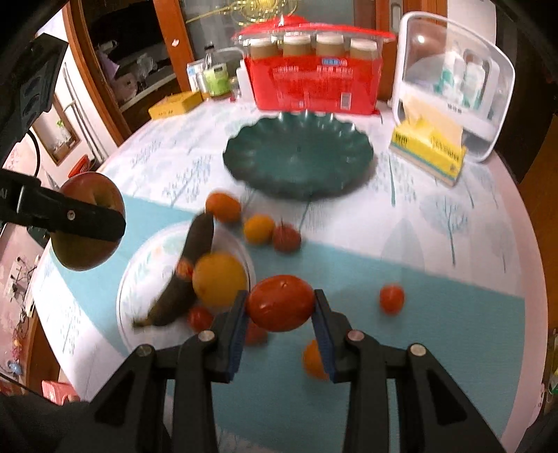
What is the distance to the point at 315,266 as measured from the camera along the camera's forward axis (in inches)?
8.98

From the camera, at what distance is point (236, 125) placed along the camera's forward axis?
1.401 ft

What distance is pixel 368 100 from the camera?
36.7cm

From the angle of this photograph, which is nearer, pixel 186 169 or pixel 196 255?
pixel 196 255

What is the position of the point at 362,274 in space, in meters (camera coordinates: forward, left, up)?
(0.216, -0.089, -0.038)

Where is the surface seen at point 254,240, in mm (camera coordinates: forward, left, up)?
(236, 28, -1)

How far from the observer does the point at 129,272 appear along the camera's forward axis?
0.25 m

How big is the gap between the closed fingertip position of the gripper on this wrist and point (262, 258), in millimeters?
115

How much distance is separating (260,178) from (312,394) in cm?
27.8

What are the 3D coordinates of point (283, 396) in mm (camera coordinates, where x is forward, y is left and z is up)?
(159, -4, -146)

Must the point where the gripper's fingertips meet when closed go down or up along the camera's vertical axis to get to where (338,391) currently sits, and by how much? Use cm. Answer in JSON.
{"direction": "down", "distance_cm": 10.5}

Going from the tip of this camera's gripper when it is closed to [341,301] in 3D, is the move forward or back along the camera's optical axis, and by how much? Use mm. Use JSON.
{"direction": "forward", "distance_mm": 75}

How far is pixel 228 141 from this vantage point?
34.0 centimetres

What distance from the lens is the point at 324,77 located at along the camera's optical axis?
336 mm

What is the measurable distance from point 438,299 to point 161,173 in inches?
19.43

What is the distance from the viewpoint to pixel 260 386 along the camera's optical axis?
16.6cm

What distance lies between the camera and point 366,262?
8.76 inches

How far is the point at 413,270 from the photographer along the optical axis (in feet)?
0.69

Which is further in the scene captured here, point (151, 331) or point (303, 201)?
point (303, 201)

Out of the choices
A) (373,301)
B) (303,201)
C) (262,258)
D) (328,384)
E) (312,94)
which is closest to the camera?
(328,384)

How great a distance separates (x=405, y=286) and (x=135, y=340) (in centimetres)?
32.5

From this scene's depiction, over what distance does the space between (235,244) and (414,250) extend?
0.22 metres

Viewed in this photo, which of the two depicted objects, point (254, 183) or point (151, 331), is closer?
point (151, 331)

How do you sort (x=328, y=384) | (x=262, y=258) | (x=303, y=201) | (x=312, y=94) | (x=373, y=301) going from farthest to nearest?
(x=312, y=94) → (x=303, y=201) → (x=262, y=258) → (x=373, y=301) → (x=328, y=384)

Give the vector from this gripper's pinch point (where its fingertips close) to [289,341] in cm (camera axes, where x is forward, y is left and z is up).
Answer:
(6.0, -0.8, -6.2)

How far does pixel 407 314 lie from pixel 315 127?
1.160ft

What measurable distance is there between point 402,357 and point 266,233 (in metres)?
0.19
